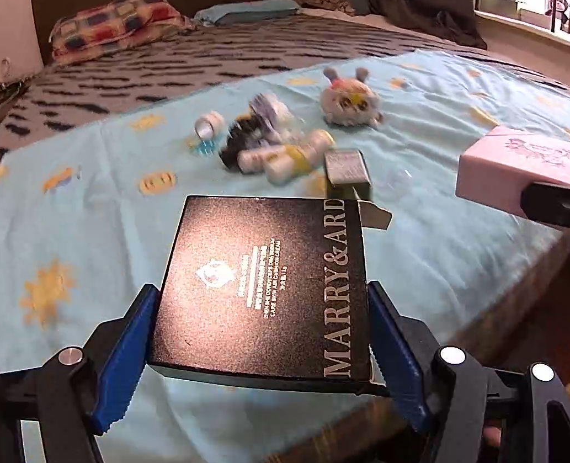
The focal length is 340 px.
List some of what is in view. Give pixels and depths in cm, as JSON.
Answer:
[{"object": "flat black box", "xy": [267, 281], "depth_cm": 10.9}, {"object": "small dark packet", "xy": [347, 171], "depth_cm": 29.4}]

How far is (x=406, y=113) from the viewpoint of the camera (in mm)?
423

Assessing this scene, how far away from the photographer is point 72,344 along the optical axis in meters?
0.192

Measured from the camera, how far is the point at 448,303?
0.730ft

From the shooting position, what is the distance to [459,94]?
0.488 m

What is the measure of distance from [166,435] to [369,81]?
589 mm

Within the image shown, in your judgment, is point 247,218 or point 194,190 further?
point 194,190

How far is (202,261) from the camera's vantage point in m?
0.113

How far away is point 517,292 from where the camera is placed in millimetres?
252

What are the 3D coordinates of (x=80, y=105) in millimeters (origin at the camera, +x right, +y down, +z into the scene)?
(-473, -284, 643)

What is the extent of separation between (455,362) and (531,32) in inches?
56.71

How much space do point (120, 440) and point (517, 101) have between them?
71.0 cm

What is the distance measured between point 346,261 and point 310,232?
17 mm

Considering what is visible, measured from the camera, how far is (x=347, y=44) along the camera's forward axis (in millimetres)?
883

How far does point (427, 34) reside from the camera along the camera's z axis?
112.8cm

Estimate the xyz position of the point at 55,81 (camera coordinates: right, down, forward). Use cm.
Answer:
(-84.1, -53.7, 94.7)

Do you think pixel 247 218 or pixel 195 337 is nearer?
pixel 195 337

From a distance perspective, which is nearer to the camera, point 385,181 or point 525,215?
point 525,215
